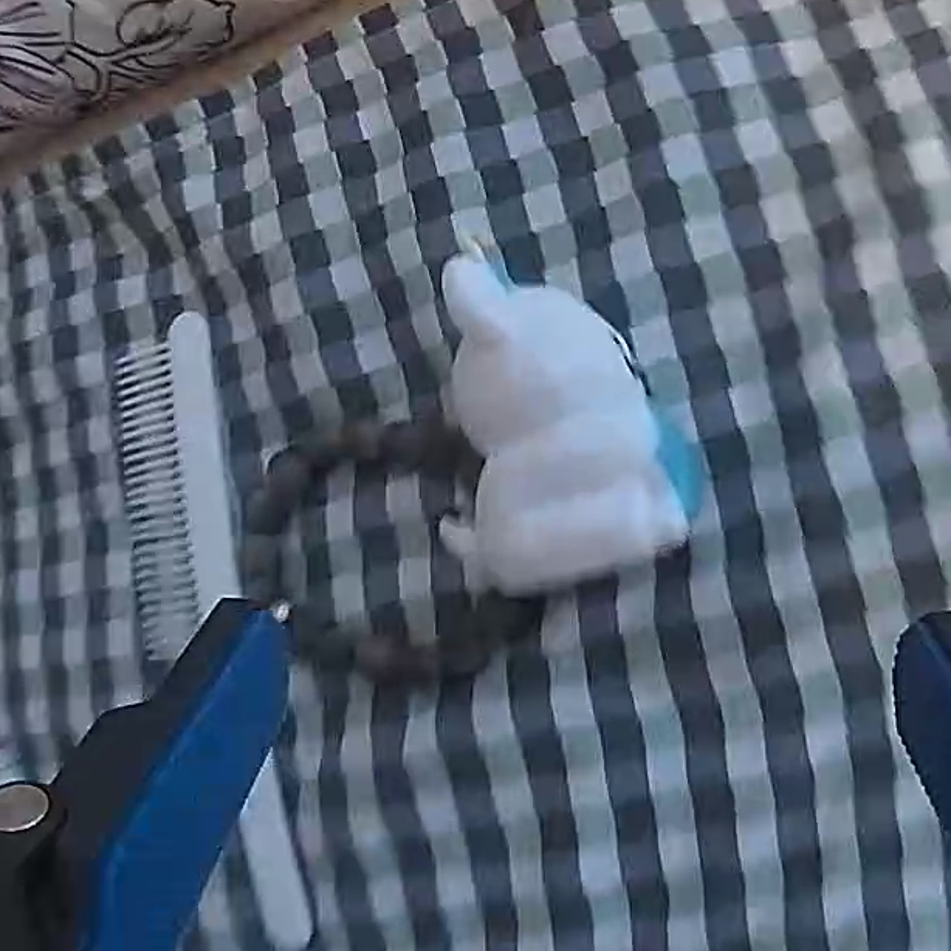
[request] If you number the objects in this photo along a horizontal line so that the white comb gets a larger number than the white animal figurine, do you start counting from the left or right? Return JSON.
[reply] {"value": "right"}
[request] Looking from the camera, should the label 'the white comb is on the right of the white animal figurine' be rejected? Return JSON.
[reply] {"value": "yes"}
